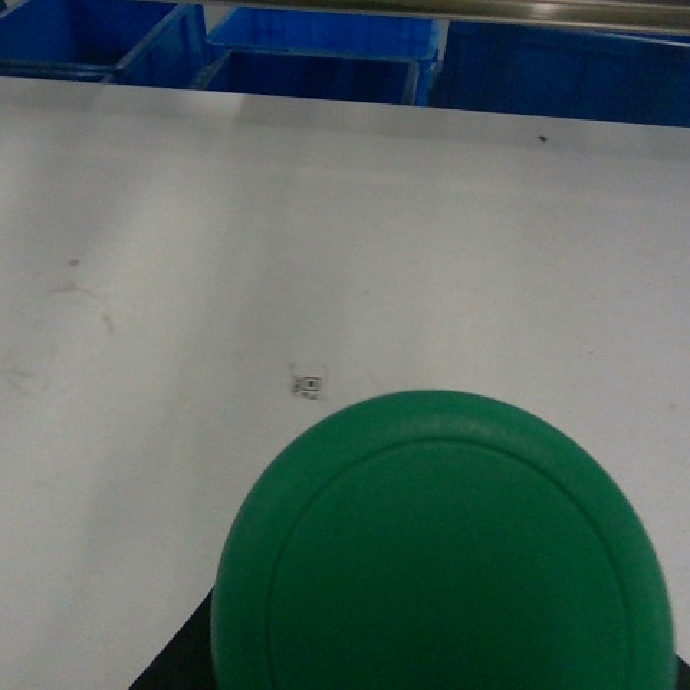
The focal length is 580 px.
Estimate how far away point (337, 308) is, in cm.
30.2
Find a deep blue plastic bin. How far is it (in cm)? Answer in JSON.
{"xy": [618, 78], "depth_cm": 60.5}
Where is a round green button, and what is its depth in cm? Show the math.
Pixel: (433, 539)
Edges: (227, 540), (649, 540)
Apparent size = 649 - 227 = 422 px
Physical size ≈ 5.1 cm
Depth = focal length × physical size / apparent size = 580 × 5.1 / 422 = 7.0 cm
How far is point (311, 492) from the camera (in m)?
0.07
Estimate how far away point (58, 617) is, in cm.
21.7
